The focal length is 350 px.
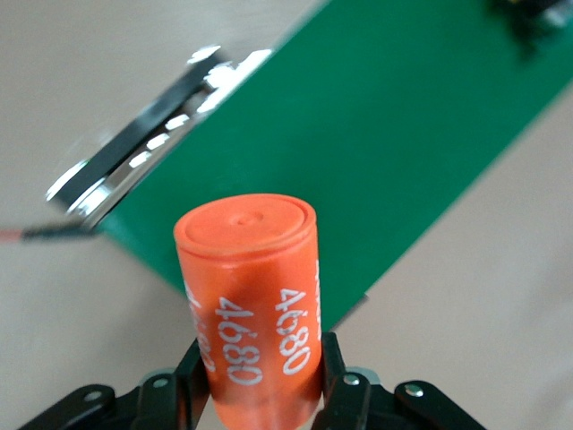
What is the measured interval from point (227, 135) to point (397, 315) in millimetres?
241

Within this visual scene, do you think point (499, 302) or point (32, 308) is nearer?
point (32, 308)

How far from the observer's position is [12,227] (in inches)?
9.29

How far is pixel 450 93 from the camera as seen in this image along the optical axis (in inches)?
8.24

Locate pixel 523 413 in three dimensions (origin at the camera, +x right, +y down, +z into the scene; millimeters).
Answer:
(276, 230, 407)

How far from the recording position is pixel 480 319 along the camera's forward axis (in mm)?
357

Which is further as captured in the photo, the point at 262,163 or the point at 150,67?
the point at 150,67

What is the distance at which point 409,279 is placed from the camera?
32.4cm

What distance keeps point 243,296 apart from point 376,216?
0.138 m

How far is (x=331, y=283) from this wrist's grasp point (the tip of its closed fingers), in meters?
0.072

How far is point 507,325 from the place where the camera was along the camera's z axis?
0.368 m

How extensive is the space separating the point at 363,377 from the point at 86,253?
0.222m

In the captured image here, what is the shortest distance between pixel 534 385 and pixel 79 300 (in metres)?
0.483

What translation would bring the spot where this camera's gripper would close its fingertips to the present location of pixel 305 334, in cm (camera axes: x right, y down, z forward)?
(1.6, -2.4, -4.9)

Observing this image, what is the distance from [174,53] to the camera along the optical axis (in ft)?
0.769

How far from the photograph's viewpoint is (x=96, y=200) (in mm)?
185

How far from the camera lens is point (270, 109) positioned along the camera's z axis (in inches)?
7.48

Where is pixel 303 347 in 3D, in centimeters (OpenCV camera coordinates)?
(0.5, 4.3, 11.7)

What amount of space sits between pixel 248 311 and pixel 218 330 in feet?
0.045

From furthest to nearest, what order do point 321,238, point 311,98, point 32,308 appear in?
1. point 32,308
2. point 321,238
3. point 311,98

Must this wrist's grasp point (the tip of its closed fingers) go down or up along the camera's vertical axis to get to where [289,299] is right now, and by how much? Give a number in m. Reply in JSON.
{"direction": "up", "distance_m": 0.038}

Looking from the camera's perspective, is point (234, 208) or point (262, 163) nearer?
point (234, 208)

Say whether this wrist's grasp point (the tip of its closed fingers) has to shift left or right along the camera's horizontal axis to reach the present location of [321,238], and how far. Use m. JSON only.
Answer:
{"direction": "right", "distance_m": 0.030}

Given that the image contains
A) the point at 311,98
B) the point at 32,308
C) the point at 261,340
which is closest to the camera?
the point at 261,340

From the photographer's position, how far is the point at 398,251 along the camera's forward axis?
22.7cm

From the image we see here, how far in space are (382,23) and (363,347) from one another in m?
0.270

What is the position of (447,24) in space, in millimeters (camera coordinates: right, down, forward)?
(92, -113, 200)
